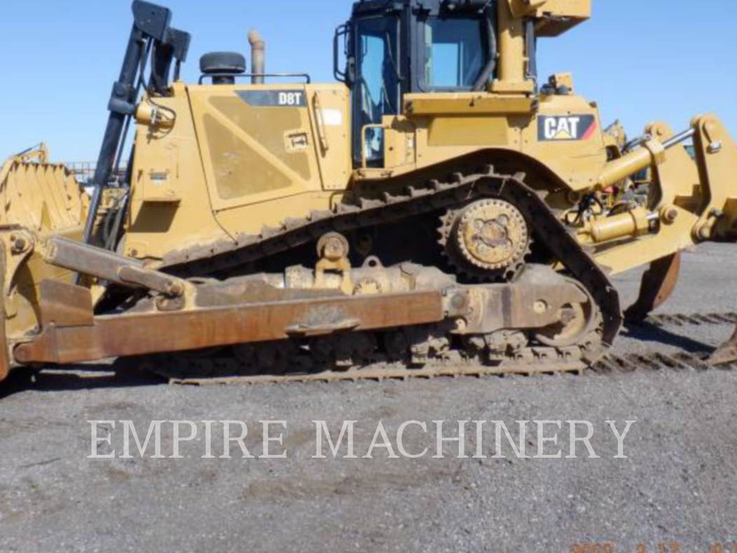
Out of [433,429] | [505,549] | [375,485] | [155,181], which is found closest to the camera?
[505,549]

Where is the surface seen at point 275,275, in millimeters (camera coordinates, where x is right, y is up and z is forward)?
(-757, 8, 5551)

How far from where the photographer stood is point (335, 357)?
5783 mm

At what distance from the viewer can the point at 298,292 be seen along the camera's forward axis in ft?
17.7

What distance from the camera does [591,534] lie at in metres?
3.52

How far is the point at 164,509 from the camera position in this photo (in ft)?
12.3

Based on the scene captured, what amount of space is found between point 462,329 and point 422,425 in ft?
3.71

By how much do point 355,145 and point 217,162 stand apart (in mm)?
1226

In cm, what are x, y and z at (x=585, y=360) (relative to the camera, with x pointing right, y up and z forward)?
(190, -73, 615)

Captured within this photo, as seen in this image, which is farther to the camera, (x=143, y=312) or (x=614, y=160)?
(x=614, y=160)

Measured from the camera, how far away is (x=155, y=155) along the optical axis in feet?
19.0

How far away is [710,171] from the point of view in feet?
21.6

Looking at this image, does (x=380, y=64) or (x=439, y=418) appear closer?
(x=439, y=418)

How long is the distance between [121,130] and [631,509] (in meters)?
5.17

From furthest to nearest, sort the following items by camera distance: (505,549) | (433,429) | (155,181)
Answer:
1. (155,181)
2. (433,429)
3. (505,549)

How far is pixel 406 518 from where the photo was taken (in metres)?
3.68

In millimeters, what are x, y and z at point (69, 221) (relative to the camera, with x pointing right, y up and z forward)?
(-3239, 593, 7288)

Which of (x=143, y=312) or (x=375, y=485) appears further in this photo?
(x=143, y=312)

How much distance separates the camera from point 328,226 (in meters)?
5.60

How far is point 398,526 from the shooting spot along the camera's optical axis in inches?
142

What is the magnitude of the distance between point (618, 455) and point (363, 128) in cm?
332

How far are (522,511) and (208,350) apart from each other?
3029 mm

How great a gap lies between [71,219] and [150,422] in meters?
3.47
